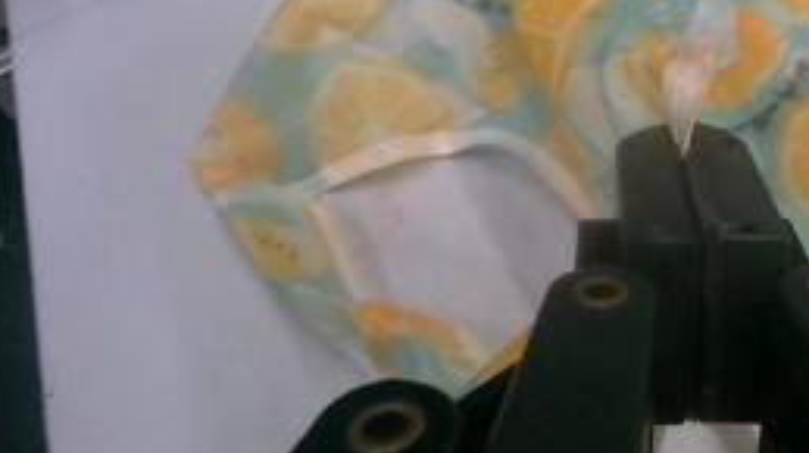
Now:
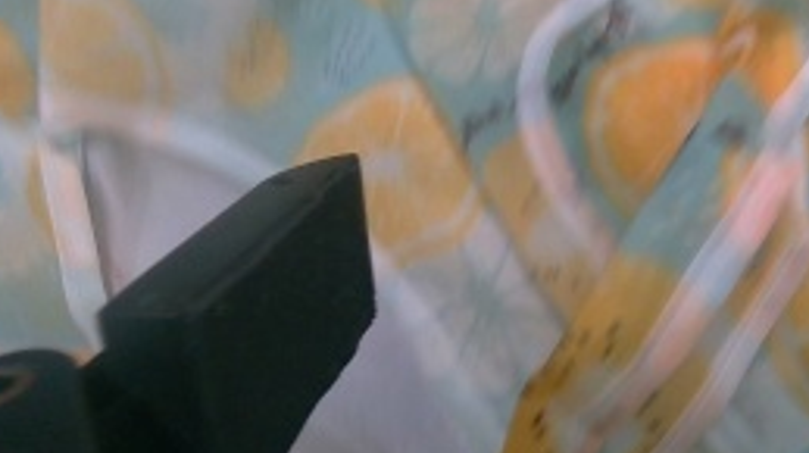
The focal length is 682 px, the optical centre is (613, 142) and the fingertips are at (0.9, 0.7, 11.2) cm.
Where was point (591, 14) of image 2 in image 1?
[780, 64]
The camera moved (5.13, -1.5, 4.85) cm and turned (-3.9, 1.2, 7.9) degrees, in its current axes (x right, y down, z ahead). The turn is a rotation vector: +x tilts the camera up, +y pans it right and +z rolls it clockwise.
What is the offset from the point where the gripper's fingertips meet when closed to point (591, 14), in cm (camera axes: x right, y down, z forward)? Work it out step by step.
In image 1: (780, 64)
Lens distortion: small
Without the rotation = (780, 64) rotated by (3.9, -1.2, -7.9) degrees = (751, -4)
Disparity in x = 751 − 591 = 160 px
Pixels from centre = 751 − 613 = 138 px
Depth = (focal length × move right − pixels from centre × move ahead) ÷ disparity = (682 × 5.13 − 138 × 4.85) ÷ 160 = (3498.66 − 669.3) ÷ 160 = 2829.36 ÷ 160 = 17.7 cm
Right of the camera = (x − centre x) × depth ÷ focal length = (591 − 613) × 17.7 ÷ 682 = -0.6 cm
Down from the camera = (y − centre y) × depth ÷ focal length = (14 − 142) × 17.7 ÷ 682 = -3.3 cm
From the fingertips = (right, down, depth) − fingertips = (-0.6, -3.3, 17.7) − (0.9, 0.7, 11.2) = (-1.5, -4.0, 6.5) cm
Would closing now pinch that exact spot? no
